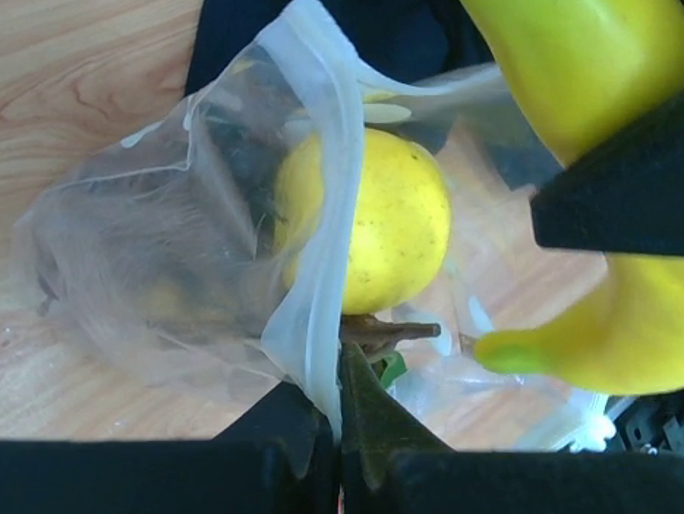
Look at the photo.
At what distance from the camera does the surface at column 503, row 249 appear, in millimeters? 428 millimetres
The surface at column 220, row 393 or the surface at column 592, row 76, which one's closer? the surface at column 592, row 76
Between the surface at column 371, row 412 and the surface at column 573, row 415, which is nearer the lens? the surface at column 371, row 412
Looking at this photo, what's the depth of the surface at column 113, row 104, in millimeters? 320 millimetres
